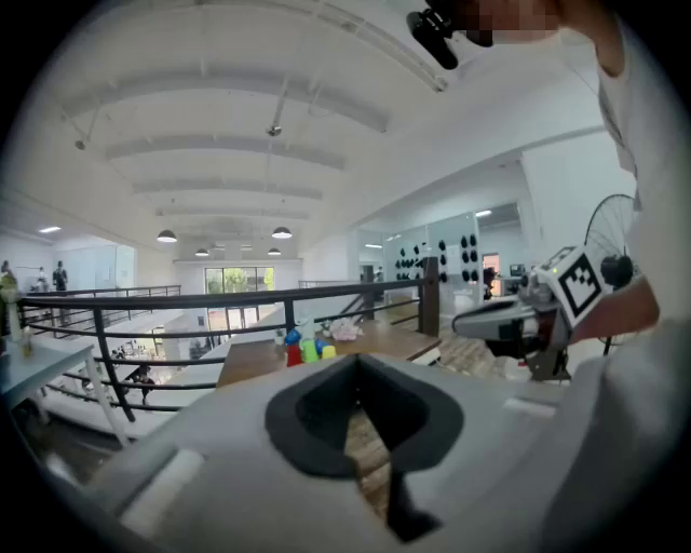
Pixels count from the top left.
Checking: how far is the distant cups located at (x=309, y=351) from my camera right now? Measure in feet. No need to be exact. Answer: 2 feet
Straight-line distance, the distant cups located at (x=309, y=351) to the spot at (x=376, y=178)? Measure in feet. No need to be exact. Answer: 9 feet
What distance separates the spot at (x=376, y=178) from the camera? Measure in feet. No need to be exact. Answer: 8 feet
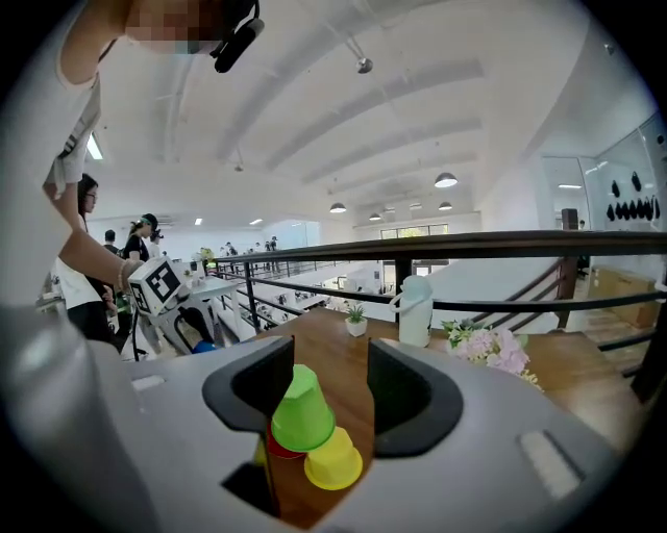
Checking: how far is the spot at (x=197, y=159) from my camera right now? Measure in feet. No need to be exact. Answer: 9 feet
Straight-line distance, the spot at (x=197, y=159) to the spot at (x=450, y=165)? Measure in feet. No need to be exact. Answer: 22 feet
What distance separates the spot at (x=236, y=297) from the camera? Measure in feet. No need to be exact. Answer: 4 feet
